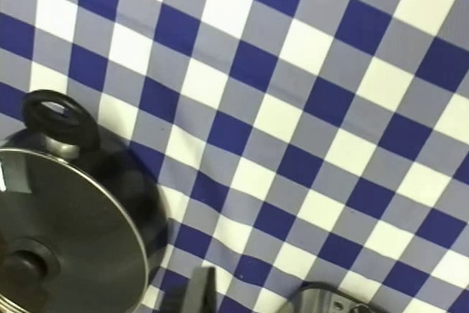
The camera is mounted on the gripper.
How far would I have to move to get from the lid at (x=45, y=242) to the pot handle at (x=68, y=127) in a straight line? 13.3 centimetres.
Where along the depth axis is the black knob at (x=23, y=264), counting from the camera? 53.8 centimetres.
How much jaw opening does the black knob at (x=23, y=264) require? 4.3 centimetres.
